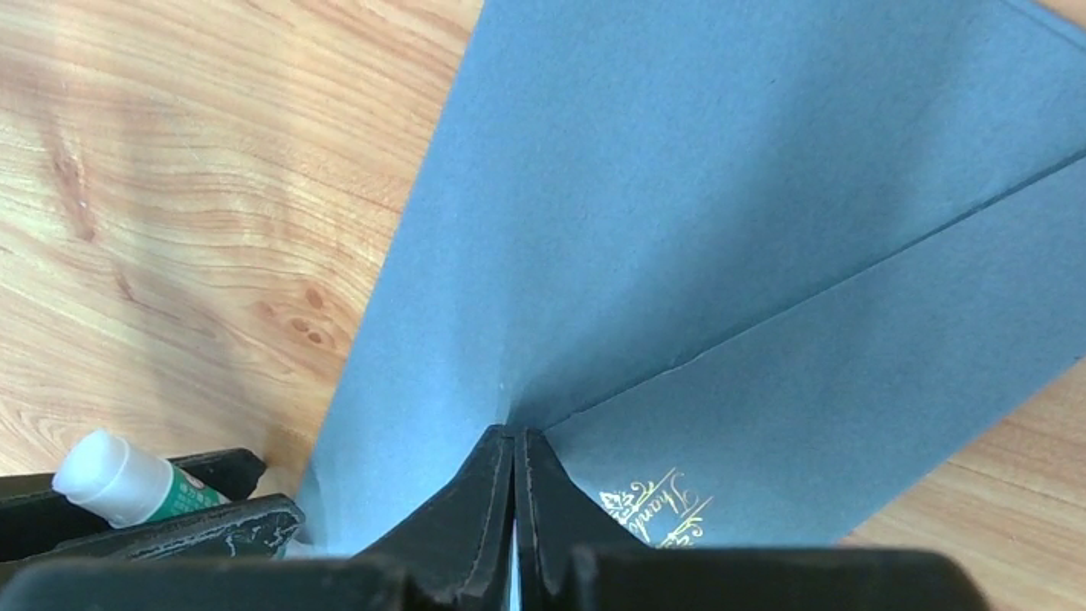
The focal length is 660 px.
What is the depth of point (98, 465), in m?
0.151
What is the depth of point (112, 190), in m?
0.184
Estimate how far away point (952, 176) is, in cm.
9.5
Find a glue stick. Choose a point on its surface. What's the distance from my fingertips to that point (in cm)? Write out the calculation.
Where the fingertips would meet: pixel (492, 442), depth ≈ 14.9 cm
Glue stick: pixel (127, 484), depth ≈ 15.4 cm
Forward = object depth − fingertip depth = 15.4 − 14.9 = 0.5 cm
Right of the fingertips ≈ -8.7 cm
Down from the fingertips ≈ 1.1 cm
Distance = √(forward² + right² + down²) = √(0.5² + (-8.7)² + 1.1²) = 8.8 cm
